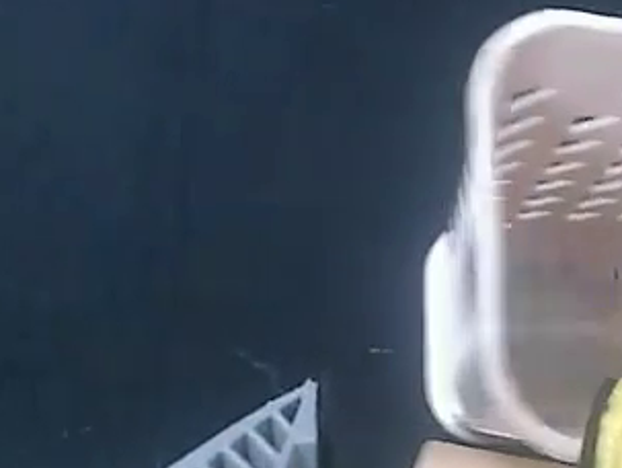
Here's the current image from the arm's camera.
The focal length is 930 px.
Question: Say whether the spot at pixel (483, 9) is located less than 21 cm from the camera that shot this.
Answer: No.

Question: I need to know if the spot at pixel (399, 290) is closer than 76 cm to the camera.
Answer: Yes.

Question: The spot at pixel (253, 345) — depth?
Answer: 31.1 cm.

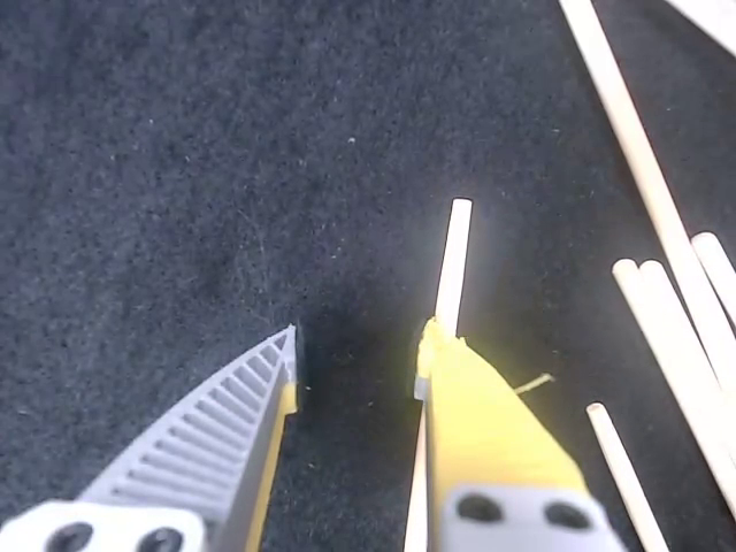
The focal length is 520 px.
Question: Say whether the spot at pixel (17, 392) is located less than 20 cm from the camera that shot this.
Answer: Yes.

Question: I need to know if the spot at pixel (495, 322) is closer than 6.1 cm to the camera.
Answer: No.

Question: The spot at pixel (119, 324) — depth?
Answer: 11.6 cm.

